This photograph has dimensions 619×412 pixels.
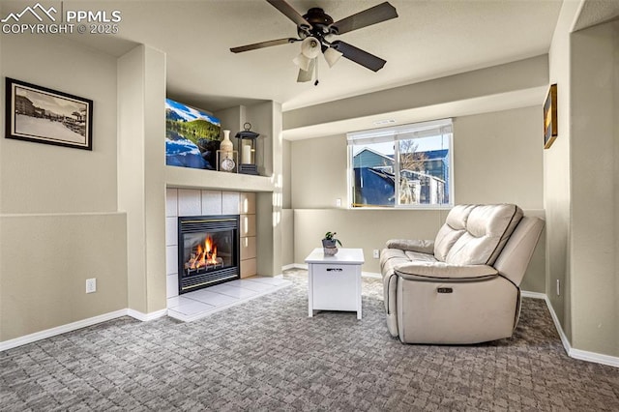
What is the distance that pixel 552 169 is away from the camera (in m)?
2.81

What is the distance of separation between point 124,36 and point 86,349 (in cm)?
249

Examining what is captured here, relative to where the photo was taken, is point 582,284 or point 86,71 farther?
point 86,71

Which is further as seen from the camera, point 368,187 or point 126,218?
point 368,187

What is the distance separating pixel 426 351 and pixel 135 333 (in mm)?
2255

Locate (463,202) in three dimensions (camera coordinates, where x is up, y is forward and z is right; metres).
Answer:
(0.04, 4.00, 1.99)

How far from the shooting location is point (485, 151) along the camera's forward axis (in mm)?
3855

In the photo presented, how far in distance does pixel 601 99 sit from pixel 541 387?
1.84 meters

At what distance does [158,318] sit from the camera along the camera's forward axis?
283 cm

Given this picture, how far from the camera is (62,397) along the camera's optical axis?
1.66 meters

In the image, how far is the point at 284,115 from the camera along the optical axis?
4.80 m

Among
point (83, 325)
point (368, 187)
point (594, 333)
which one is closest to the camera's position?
point (594, 333)

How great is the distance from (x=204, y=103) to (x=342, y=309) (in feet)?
10.7

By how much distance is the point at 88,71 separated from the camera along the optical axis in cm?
278

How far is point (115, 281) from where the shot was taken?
2.87 meters

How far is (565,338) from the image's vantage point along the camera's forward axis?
2.22 meters

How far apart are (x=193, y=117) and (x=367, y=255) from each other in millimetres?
3005

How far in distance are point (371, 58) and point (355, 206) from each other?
9.07 feet

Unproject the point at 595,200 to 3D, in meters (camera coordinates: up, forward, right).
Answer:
(0.03, 2.02, 1.86)

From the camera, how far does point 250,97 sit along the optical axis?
4082 mm

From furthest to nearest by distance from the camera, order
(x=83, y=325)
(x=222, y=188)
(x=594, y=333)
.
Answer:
1. (x=222, y=188)
2. (x=83, y=325)
3. (x=594, y=333)

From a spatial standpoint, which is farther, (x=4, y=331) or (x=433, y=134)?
(x=433, y=134)

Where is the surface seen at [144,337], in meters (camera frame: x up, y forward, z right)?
(-1.03, 2.44, -1.30)
